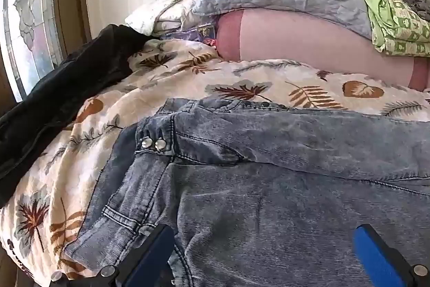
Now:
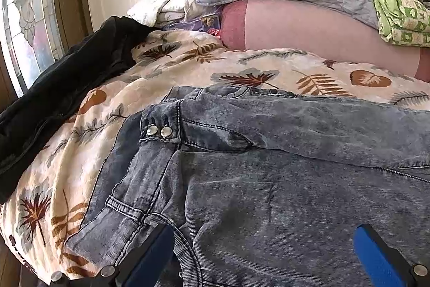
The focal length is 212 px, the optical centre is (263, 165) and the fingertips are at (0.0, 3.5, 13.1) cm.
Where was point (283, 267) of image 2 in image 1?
[270, 277]
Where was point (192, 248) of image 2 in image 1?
[184, 257]
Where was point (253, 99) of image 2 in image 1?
[245, 113]
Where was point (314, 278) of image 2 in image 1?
out of view
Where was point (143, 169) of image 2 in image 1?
[138, 181]
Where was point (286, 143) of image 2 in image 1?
[275, 157]
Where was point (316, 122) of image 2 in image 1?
[306, 136]
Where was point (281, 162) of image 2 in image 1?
[270, 175]
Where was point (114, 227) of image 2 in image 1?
[110, 236]
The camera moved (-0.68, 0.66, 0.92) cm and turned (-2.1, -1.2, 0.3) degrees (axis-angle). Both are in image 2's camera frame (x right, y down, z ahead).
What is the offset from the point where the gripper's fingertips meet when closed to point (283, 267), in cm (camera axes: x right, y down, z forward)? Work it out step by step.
Match in image 1: (270, 277)
Lens distortion: too large to triangulate
Depth ≈ 16.1 cm
Right of the camera ≈ 1.7 cm
Down from the camera ≈ 8.6 cm
Offset = (right, down, depth) − fingertips = (1.7, 8.6, 16.1) − (0.0, 3.5, 13.1) = (1.7, 5.1, 3.0) cm
Between the fingers? no
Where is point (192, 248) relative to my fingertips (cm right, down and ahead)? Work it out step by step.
Match in image 1: (184, 257)
Lens distortion: too large to triangulate
Depth ≈ 16.1 cm
Right of the camera ≈ -5.9 cm
Down from the camera ≈ 7.0 cm
Offset = (right, down, depth) − fingertips = (-5.9, 7.0, 16.1) − (0.0, 3.5, 13.1) = (-5.9, 3.5, 3.0) cm
Between the fingers? no
